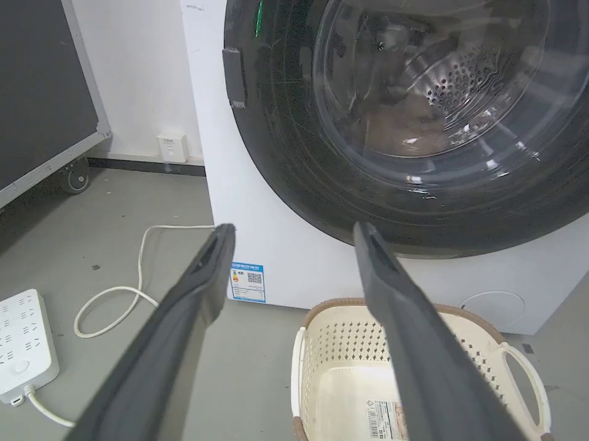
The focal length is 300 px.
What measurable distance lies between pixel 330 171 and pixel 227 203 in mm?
180

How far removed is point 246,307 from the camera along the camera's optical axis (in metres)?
0.658

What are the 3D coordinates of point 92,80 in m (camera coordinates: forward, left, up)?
(0.980, 0.675, 0.470)

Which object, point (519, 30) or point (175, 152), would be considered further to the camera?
point (175, 152)

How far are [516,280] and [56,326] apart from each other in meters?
0.892

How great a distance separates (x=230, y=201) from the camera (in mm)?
481

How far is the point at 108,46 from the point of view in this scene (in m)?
0.914

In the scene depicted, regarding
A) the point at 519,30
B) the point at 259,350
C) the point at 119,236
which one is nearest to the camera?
the point at 519,30

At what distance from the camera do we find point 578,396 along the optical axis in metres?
0.504

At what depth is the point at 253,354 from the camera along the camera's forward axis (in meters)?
0.576

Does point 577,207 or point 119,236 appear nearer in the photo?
point 577,207

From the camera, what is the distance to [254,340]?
23.54 inches

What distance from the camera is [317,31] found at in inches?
13.09

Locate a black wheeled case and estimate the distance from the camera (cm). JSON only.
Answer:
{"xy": [0, 104], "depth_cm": 69.2}

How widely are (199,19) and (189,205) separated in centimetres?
71.9

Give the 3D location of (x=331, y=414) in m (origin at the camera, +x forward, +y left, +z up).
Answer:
(0.489, -0.060, -0.316)

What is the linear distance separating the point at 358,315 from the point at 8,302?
2.430 ft

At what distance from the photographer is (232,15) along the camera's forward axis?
0.300 m
